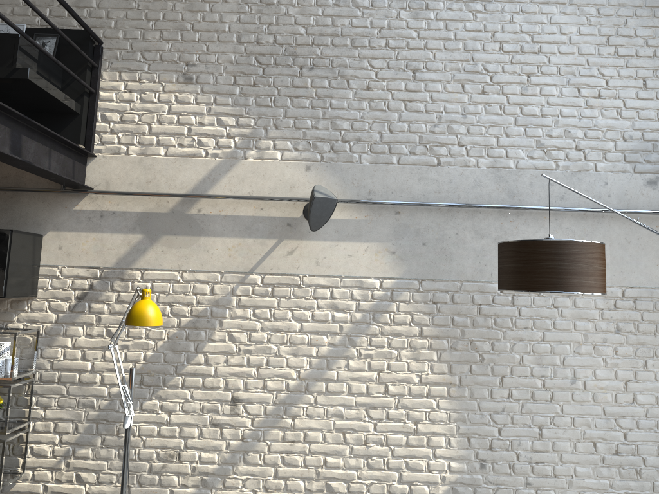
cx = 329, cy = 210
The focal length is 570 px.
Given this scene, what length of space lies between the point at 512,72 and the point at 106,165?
9.63 feet

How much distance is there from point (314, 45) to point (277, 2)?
423 millimetres

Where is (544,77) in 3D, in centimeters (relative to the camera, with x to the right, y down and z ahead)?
(153, -94, 405)

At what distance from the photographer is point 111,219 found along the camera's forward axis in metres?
3.91

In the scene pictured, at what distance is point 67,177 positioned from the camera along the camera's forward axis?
3548 mm

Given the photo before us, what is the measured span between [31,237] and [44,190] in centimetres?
34

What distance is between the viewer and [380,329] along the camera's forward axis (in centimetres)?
382

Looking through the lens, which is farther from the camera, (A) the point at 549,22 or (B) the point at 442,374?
(A) the point at 549,22

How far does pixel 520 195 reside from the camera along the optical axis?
3936mm

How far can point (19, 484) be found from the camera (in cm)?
369

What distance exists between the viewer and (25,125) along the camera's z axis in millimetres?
3160

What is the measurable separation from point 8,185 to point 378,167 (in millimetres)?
2567

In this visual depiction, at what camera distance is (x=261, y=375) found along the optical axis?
3.77m

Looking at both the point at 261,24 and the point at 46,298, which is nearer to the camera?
the point at 46,298

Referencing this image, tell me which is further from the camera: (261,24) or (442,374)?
(261,24)

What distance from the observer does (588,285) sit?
288 cm

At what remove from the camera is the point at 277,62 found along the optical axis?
4057 millimetres

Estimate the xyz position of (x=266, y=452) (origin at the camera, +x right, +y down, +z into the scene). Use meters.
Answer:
(-0.41, 1.58, 3.71)

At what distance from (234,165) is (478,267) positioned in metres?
1.81

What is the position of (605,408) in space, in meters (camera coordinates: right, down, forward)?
(1.82, 1.31, 3.75)

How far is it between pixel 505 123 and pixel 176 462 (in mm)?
3184
